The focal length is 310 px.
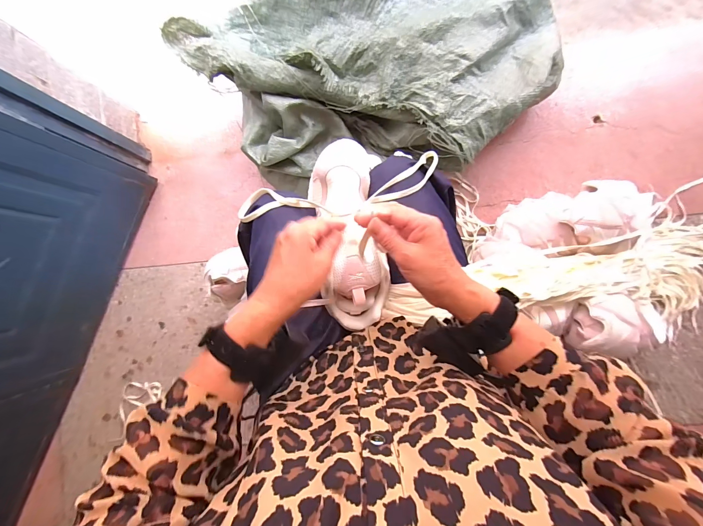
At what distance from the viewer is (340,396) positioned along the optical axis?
31.4 centimetres

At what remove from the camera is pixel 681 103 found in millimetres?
841

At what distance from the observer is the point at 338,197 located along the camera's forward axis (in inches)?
17.33

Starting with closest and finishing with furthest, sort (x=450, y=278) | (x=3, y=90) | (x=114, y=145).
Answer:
(x=450, y=278)
(x=3, y=90)
(x=114, y=145)

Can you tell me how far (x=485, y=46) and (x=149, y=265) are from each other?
1056mm

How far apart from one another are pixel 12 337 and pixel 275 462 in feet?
2.785

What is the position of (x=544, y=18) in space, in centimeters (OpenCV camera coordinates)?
(45.5, -57.7, 73.5)

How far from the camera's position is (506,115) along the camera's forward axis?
69.0 centimetres

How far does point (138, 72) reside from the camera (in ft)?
3.457

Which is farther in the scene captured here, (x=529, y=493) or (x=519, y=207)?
(x=519, y=207)

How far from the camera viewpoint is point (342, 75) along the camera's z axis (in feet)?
2.224

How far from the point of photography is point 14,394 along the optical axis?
0.759 m

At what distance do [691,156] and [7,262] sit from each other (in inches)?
65.72

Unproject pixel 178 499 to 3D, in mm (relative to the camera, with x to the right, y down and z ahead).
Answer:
(-132, 180, 238)

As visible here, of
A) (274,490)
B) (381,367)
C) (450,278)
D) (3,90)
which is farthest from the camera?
(3,90)

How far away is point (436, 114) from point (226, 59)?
46.9 centimetres

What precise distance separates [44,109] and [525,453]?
1.033m

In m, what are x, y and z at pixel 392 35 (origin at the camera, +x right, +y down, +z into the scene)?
(0.086, -0.478, 0.656)

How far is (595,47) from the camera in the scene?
86.4 centimetres

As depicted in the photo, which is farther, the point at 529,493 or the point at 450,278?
the point at 450,278

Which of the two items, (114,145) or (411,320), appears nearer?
(411,320)

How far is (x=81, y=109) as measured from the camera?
0.795m

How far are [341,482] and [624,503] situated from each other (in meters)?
0.196
